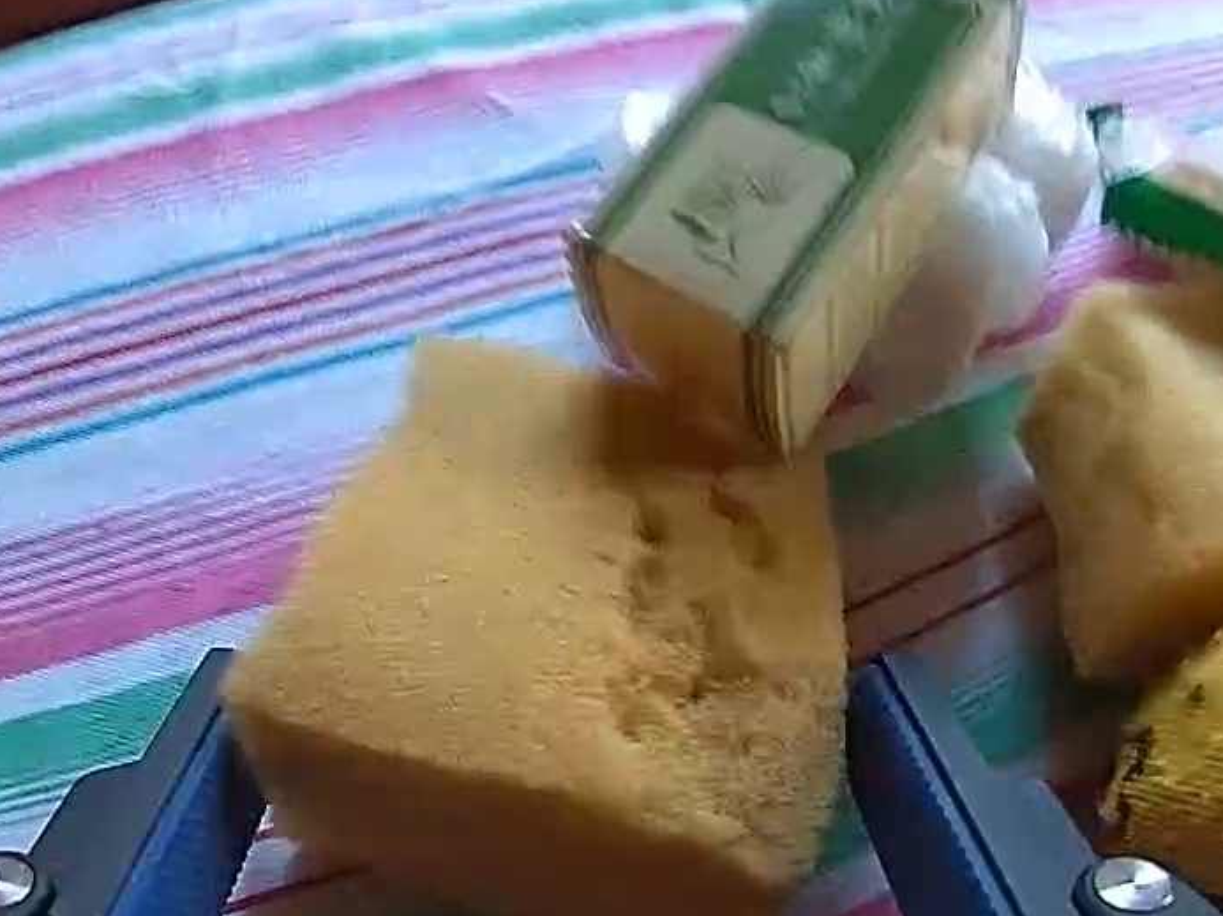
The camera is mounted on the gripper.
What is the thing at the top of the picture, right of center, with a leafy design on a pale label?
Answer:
It's a small package with a green and white label and yellowish sides.
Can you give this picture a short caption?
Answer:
Gripper reaching around a sponge on striped cloth
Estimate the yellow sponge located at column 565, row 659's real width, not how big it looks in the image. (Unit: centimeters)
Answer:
It measures about 6.0 centimeters.
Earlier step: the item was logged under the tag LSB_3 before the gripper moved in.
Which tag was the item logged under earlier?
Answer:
LSB_3
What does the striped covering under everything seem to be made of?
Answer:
Woven fabric
